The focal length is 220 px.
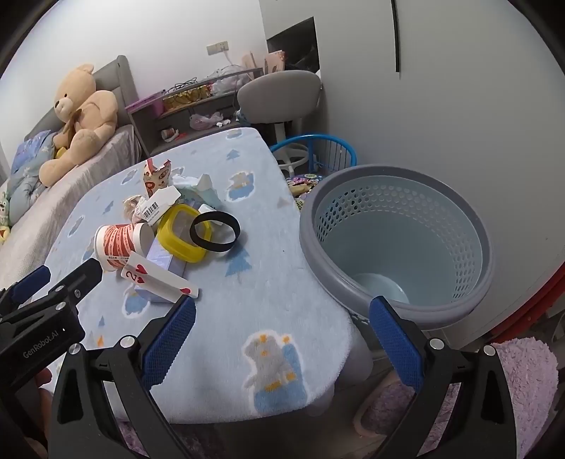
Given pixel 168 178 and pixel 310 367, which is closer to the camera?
pixel 310 367

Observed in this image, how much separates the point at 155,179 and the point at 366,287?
0.45m

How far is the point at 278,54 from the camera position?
1117mm

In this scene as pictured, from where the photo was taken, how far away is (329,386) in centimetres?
14.7

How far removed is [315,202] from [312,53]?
139.6 centimetres

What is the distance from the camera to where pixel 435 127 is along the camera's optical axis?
1.114 feet

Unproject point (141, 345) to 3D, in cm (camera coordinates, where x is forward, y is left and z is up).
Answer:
(6.4, 5.5, -4.3)

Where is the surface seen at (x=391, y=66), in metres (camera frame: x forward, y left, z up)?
(0.369, -0.275, 0.429)

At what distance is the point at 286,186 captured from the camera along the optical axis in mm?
342

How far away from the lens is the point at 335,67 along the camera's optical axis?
0.61m

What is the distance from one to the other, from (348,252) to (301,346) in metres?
0.27

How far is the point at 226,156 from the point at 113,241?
0.32 meters

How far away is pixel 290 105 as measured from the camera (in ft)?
2.56

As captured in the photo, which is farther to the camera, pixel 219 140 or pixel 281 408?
pixel 219 140

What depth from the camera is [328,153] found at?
0.94 m

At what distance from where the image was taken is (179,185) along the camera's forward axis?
0.28 meters

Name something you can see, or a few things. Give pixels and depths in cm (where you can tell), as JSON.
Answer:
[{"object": "basket", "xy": [399, 244], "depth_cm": 38.6}, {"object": "cup", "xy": [118, 244], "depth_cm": 22.8}, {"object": "teddy bear", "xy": [79, 117]}]

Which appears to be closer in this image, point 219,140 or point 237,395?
point 237,395
